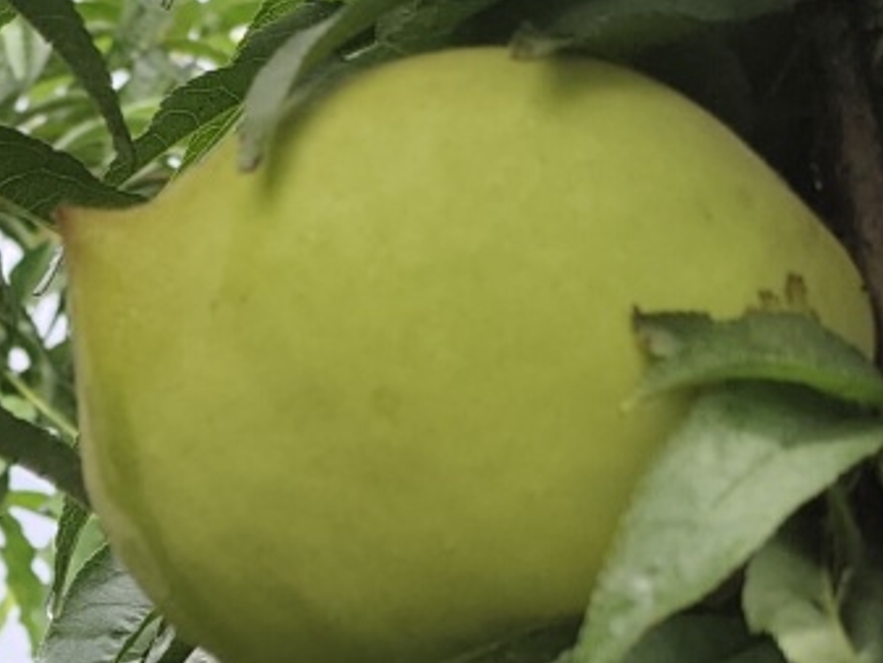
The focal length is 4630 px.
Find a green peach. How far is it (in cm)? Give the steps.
Pixel: (410, 352)
Edges: (121, 549), (734, 140)
Apparent span = sqrt((734 - 121)**2 + (549 - 140)**2) = 737 px
Real span ~ 7.5 cm
Distance = focal length * real span / apparent span = 4630 * 7.5 / 737 = 47.1 cm
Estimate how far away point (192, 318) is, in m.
0.480
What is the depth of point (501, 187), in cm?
46.6
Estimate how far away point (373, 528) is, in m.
0.472
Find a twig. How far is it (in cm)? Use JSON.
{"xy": [879, 242], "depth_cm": 50.5}
